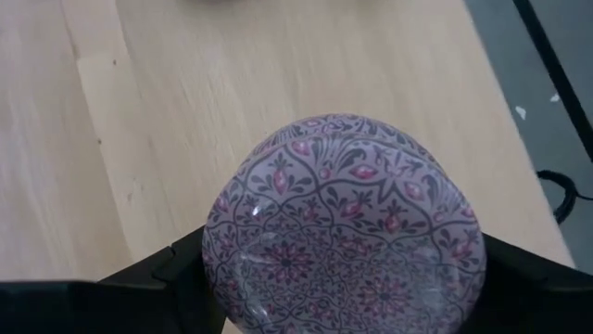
- How far away from the viewer does the purple patterned holder at [343, 223] sit (m)? A rough figure will do.
= 0.06
